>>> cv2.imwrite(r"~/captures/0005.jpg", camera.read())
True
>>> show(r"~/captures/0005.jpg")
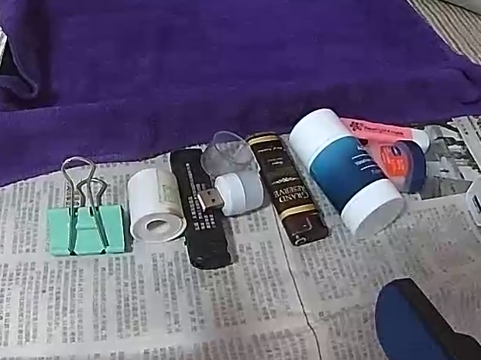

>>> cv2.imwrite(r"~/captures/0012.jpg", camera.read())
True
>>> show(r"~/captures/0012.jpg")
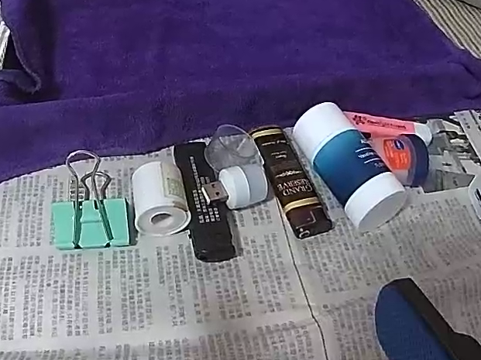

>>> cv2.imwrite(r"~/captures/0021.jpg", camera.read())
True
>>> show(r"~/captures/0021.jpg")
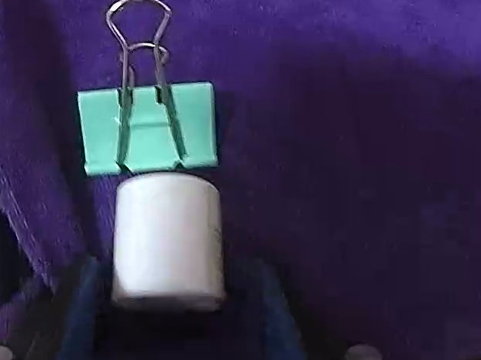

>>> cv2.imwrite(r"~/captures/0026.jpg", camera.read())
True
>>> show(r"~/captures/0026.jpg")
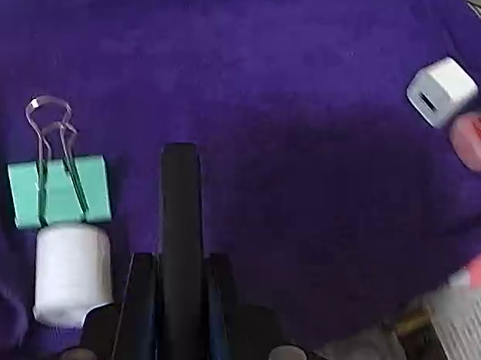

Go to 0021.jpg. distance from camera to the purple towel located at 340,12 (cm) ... 18.6
